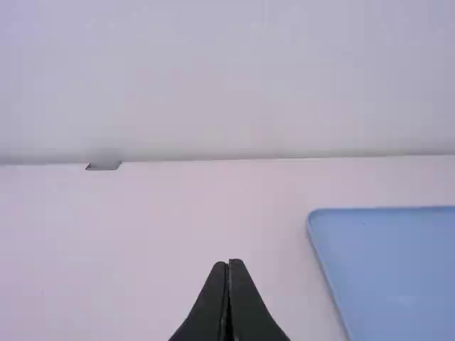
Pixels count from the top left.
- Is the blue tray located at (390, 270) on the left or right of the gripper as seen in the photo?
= right
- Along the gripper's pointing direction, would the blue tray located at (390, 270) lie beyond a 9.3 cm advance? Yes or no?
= Yes.
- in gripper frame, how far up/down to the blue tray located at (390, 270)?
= Down: 17.4 cm.
